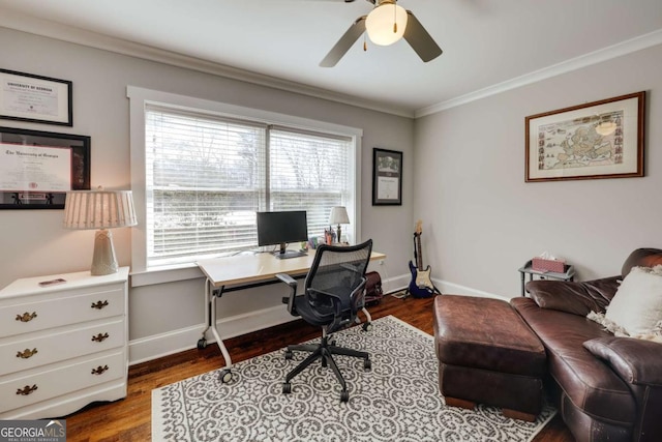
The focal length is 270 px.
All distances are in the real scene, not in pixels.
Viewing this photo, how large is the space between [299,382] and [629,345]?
1870 millimetres

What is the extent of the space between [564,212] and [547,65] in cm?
139

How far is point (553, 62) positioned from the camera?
2502 millimetres

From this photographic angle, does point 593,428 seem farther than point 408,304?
No

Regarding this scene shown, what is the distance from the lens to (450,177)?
140 inches

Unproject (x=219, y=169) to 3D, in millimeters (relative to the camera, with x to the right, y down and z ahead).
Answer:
(-1066, -496, 2619)

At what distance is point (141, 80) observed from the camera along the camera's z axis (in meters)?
2.21

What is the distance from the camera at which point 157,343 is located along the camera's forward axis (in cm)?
231

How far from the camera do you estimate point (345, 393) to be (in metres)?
1.77

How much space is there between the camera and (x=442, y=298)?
2215 millimetres

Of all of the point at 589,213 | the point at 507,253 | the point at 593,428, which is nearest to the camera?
the point at 593,428

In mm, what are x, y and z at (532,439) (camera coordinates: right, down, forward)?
(1113, 1207, 1512)

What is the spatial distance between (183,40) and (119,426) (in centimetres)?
265

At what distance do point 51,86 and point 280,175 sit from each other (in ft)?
5.98

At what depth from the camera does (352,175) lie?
11.4 ft

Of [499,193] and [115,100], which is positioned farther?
[499,193]

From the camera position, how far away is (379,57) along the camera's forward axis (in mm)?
2375

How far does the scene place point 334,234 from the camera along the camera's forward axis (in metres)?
3.12

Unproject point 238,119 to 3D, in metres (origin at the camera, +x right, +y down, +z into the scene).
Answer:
(-0.90, -0.99, 2.66)

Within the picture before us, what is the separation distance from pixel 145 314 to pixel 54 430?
84cm

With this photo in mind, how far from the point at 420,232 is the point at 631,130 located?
220cm

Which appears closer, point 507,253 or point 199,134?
point 199,134

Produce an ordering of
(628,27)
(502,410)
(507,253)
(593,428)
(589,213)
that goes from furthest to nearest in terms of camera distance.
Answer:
1. (507,253)
2. (589,213)
3. (628,27)
4. (502,410)
5. (593,428)
